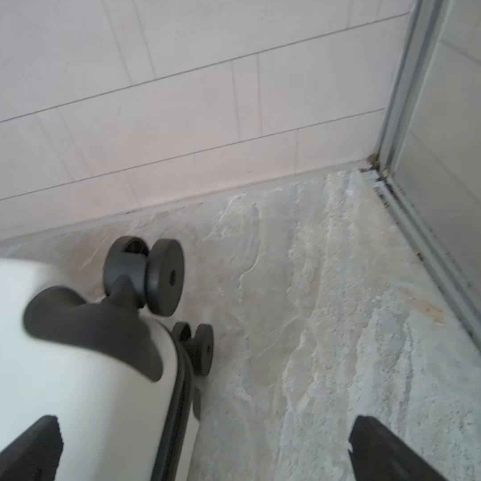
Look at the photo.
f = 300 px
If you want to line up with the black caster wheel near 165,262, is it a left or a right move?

Left

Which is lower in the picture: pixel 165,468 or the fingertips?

Pixel 165,468

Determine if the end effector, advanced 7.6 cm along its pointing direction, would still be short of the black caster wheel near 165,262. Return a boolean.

True

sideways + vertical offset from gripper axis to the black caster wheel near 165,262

Left 3.4 cm, down 2.0 cm

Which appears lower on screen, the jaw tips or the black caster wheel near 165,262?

The jaw tips

